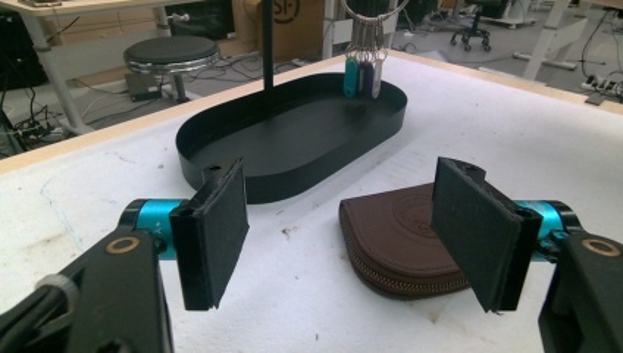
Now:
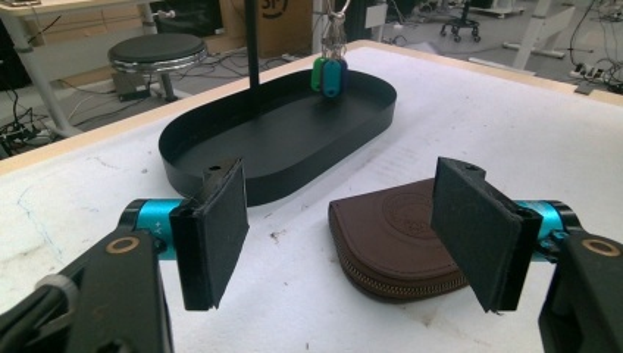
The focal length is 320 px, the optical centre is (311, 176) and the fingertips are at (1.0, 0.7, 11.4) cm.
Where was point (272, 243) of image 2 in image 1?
[284, 239]
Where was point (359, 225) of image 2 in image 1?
[369, 224]
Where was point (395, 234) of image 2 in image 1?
[405, 233]
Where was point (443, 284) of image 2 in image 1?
[450, 282]
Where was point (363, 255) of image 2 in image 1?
[374, 252]
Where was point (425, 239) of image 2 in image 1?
[433, 238]
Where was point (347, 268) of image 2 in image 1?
[357, 264]
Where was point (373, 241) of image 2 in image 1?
[383, 239]
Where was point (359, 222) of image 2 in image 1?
[369, 221]
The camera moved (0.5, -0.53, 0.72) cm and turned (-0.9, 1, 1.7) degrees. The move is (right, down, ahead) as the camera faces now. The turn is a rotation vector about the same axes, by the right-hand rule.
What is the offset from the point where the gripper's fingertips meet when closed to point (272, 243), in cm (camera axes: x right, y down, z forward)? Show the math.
Same point in image 1: (284, 239)
Lens distortion: small
Without the rotation = (284, 239) rotated by (0.9, -1, -1.7) degrees = (280, 235)
Shift in x = 280 - 272 = 8 px, too small to triangulate
Depth by eye ≈ 23.9 cm
Right of the camera = (x - centre x) × depth / focal length = (272 - 311) × 23.9 / 320 = -2.9 cm
Down from the camera = (y - centre y) × depth / focal length = (243 - 176) × 23.9 / 320 = 5.0 cm
From the fingertips = (right, down, depth) - fingertips = (-2.9, 5.0, 23.9) - (1.0, 0.7, 11.4) = (-3.9, 4.3, 12.5) cm
If I closed now, would that point be between the fingertips? no
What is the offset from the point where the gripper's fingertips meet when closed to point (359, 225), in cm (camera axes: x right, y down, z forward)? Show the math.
Same point in image 1: (369, 224)
Lens distortion: small
Without the rotation = (369, 224) rotated by (0.9, -1, -1.7) degrees = (364, 217)
Shift in y = 217 - 225 = -8 px, too small to triangulate
Depth by eye ≈ 21.7 cm
Right of the camera = (x - centre x) × depth / focal length = (359 - 311) × 21.7 / 320 = 3.3 cm
Down from the camera = (y - centre y) × depth / focal length = (225 - 176) × 21.7 / 320 = 3.3 cm
From the fingertips = (right, down, depth) - fingertips = (3.3, 3.3, 21.7) - (1.0, 0.7, 11.4) = (2.3, 2.6, 10.3) cm
If I closed now, would that point be between the fingertips? no
